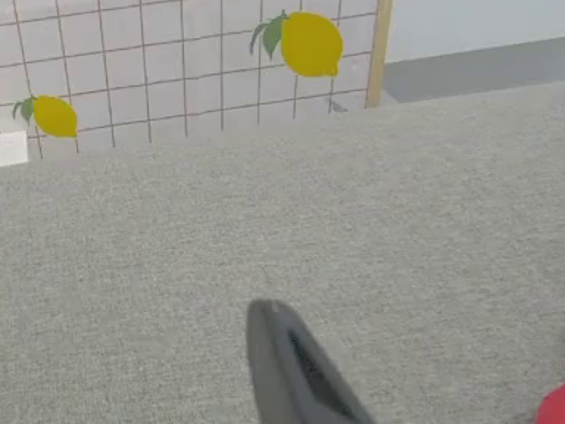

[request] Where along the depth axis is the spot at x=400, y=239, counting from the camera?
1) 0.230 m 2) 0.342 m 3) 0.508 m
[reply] 2)
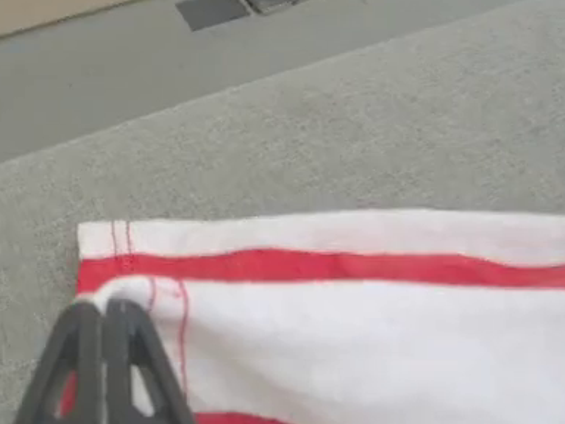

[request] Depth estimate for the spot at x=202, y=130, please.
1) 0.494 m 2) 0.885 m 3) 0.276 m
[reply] 3)
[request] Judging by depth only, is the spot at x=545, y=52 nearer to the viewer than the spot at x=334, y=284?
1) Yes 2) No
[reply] 2)
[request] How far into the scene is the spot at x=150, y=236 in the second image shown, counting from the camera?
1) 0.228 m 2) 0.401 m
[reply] 1)
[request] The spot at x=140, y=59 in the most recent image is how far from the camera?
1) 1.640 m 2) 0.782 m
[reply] 2)
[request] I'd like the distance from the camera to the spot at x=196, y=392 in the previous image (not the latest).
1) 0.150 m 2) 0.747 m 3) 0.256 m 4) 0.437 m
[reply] 3)
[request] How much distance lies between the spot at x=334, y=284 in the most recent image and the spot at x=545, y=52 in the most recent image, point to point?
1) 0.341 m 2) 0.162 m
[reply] 2)
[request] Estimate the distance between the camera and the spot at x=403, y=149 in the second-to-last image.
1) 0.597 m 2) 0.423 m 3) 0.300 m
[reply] 2)
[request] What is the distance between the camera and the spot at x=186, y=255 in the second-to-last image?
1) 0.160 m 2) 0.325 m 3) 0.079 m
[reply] 2)
